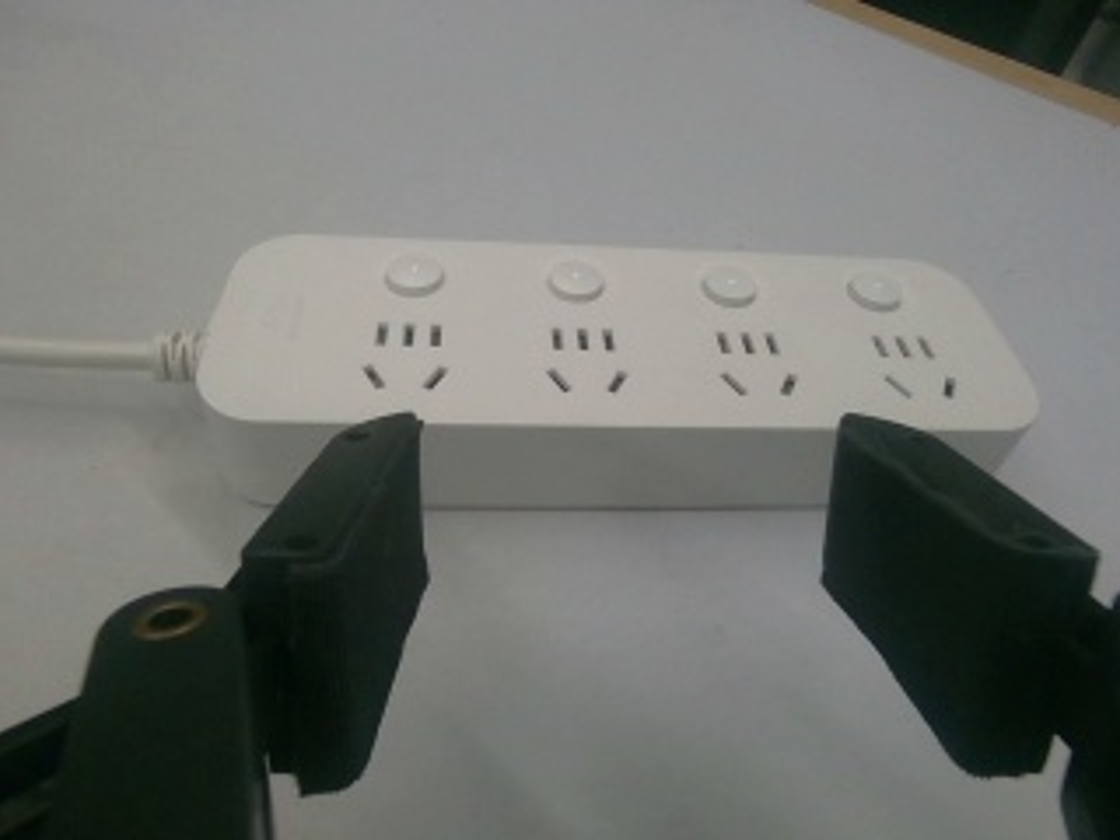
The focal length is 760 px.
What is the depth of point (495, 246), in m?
0.207
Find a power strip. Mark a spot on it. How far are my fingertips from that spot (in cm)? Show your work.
Where the fingertips would meet: at (601, 463), depth ≈ 11.2 cm
Power strip: at (621, 376), depth ≈ 17.9 cm
Ahead = object depth - fingertip depth = 17.9 - 11.2 = 6.7 cm
Right of the fingertips ≈ 1.0 cm
Down from the fingertips ≈ -1.7 cm
Straight-line distance = sqrt(ahead^2 + right^2 + down^2) = sqrt(6.7^2 + 1.0^2 + (-1.7)^2) = 7.0 cm
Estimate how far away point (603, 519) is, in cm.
18.9
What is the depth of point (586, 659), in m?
0.164
